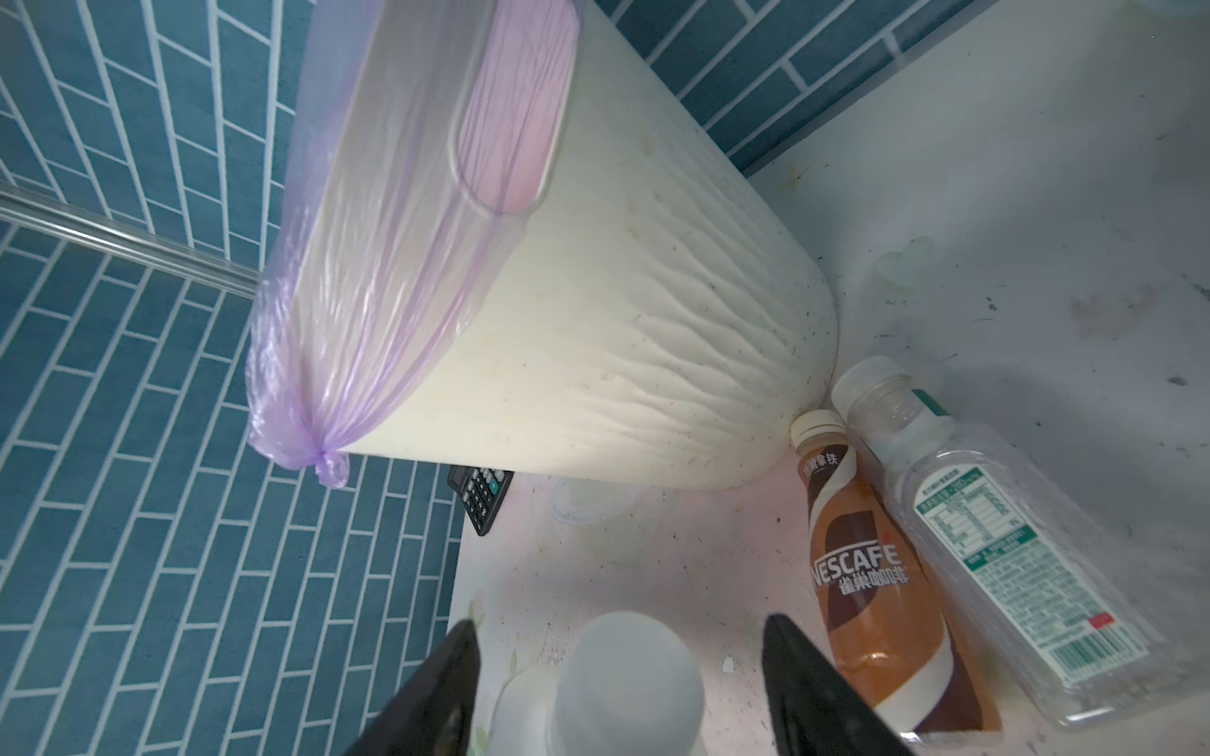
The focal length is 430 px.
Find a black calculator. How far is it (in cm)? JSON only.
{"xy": [481, 484], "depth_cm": 69.7}
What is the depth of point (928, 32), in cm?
33.5
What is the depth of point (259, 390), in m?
0.136
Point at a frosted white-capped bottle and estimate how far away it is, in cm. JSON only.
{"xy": [1023, 557], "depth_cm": 16.7}
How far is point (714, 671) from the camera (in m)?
0.322
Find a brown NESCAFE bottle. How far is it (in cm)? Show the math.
Location: (901, 654)
Edges: (823, 614), (919, 563)
Span in the image = √((919 − 823)² + (614 − 563)²) = 109 px
Physical span ≈ 5.1 cm
Distance from the camera = focal length × physical span / span in the image = 430 × 5.1 / 109 = 20.1 cm
